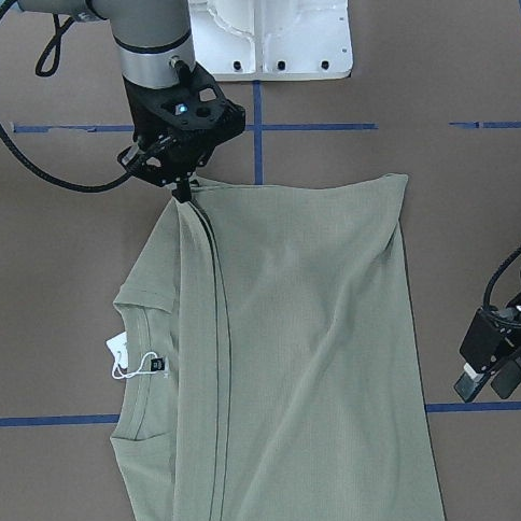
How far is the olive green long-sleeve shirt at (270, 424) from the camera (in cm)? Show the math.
Opposite edges: (111, 444), (430, 403)
Real size ≈ 35.5 cm
Size in pixels = √((430 - 111)² + (444 - 403)²) = 322 px
Focal length ≈ 740 px
Distance from the camera = focal length × real size / size in pixels = 740 × 35.5 / 322 = 81.6 cm
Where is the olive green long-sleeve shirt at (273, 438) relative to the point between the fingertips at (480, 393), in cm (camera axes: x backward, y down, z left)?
-9.3, 5.9, 20.3
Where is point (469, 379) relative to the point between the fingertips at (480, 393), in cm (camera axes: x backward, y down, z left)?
3.6, -1.7, 1.8
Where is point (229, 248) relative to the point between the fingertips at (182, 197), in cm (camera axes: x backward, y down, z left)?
-0.3, 6.1, -5.7
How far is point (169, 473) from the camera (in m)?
0.796
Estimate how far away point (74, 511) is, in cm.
78.1
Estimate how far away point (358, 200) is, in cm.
93.4
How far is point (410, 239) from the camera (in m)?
0.932
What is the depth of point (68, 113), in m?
0.996
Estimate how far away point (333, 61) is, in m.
1.030
